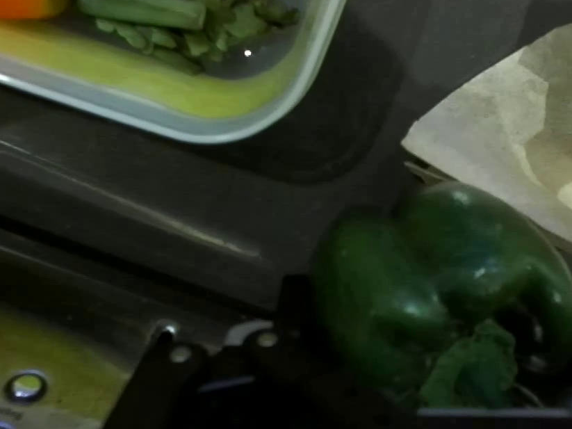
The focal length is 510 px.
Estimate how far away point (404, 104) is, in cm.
21.0
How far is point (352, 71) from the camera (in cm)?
20.4
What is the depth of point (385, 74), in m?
0.20
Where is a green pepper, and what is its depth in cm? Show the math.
Pixel: (443, 274)
Edge pixels: (330, 339), (565, 266)
Size in pixels = √((565 - 330)² + (339 - 266)²) = 246 px
Real size ≈ 6.3 cm
Distance from the camera = focal length · real size / size in pixels = 510 · 6.3 / 246 = 13.1 cm
